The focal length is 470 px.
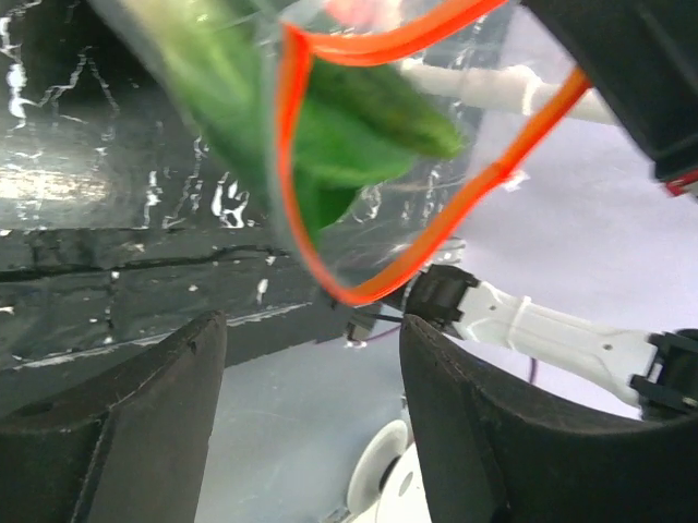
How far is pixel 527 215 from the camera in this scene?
83.0 centimetres

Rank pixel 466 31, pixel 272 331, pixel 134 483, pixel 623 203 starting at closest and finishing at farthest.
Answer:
pixel 134 483
pixel 272 331
pixel 466 31
pixel 623 203

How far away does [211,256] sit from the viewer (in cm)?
42.2

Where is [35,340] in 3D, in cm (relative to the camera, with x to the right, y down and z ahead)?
(-21.8, 5.5, 31.0)

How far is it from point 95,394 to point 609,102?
7.40 inches

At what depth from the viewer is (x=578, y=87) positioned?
0.655 feet

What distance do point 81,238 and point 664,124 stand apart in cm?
33.5

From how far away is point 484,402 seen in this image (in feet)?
0.259

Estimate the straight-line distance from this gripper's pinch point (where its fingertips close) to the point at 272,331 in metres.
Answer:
0.386

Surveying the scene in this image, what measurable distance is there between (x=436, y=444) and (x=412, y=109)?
14.5 cm

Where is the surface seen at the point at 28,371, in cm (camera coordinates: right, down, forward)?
(-22.4, 7.7, 31.2)

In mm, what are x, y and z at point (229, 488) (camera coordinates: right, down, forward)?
(-145, 276, 558)

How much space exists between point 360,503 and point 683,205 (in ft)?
2.447

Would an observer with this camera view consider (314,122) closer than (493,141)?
Yes

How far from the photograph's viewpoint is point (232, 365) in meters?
0.487

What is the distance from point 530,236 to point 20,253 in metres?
0.753

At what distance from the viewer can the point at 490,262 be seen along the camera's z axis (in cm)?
87.6

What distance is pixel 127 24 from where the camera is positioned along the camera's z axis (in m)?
0.291

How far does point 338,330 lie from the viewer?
640 millimetres

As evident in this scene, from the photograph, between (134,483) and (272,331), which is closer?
(134,483)

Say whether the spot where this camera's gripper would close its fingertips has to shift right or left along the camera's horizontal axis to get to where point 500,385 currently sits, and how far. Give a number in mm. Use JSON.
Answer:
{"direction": "right", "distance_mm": 40}

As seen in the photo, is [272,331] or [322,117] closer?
[322,117]

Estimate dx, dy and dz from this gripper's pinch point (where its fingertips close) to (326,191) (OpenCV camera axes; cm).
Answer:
(0.2, -5.2, 7.4)

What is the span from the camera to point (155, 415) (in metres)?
0.082

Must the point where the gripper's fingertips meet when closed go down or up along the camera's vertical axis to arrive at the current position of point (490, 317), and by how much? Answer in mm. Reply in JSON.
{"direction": "down", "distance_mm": 44}

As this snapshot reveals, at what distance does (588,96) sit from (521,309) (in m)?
0.230

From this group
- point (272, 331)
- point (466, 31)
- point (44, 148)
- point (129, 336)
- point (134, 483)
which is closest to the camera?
point (134, 483)
